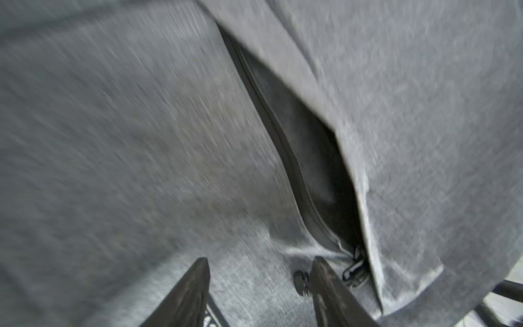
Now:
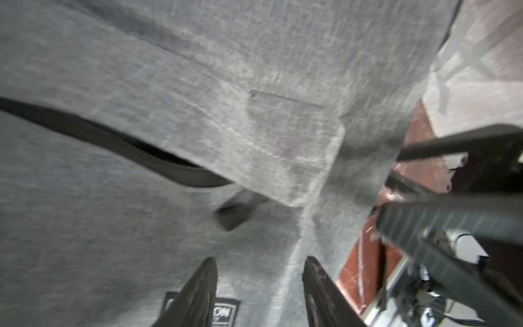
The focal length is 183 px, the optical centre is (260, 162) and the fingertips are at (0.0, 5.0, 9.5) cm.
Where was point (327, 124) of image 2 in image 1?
[428, 255]
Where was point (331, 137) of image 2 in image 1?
[430, 268]
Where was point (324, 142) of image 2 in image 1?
[421, 267]
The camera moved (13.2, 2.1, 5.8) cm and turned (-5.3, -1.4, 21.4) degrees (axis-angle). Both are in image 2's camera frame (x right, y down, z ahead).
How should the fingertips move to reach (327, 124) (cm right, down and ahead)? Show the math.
Same point in image 1: (428, 255)
Lens distortion: small
Without the rotation = (428, 255) rotated by (5.3, 1.4, -21.4) degrees = (451, 170)
Parallax in x = 451 - 327 = 124 px
Pixels from centre = 451 - 260 = 191 px
Depth = (focal length * move right - pixels from centre * move ahead) / parallax = (183 * 13.2 - 191 * 5.8) / 124 = (2415.6 - 1107.8) / 124 = 1307.8 / 124 = 10.5 cm
Right of the camera = (x - centre x) * depth / focal length = (327 - 260) * 10.5 / 183 = 3.8 cm
Down from the camera = (y - centre y) * depth / focal length = (124 - 162) * 10.5 / 183 = -2.2 cm
From the fingertips = (right, down, depth) - fingertips = (3.8, -2.2, 10.5) - (0.0, 5.0, 9.5) = (3.8, -7.2, 1.0) cm
If I closed now, would that point be between the fingertips? no
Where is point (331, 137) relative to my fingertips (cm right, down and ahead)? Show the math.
Same point in image 1: (430, 268)
Lens distortion: small
Without the rotation = (430, 268) rotated by (5.3, 1.4, -21.4) degrees = (457, 181)
Parallax in x = 457 - 331 = 126 px
Pixels from centre = 457 - 260 = 197 px
Depth = (focal length * move right - pixels from centre * move ahead) / parallax = (183 * 13.2 - 197 * 5.8) / 126 = (2415.6 - 1142.6) / 126 = 1273 / 126 = 10.1 cm
Right of the camera = (x - centre x) * depth / focal length = (331 - 260) * 10.1 / 183 = 3.9 cm
Down from the camera = (y - centre y) * depth / focal length = (137 - 162) * 10.1 / 183 = -1.4 cm
From the fingertips = (right, down, depth) - fingertips = (3.9, -1.4, 10.1) - (0.0, 5.0, 9.5) = (3.9, -6.4, 0.6) cm
If I closed now, would that point be between the fingertips? no
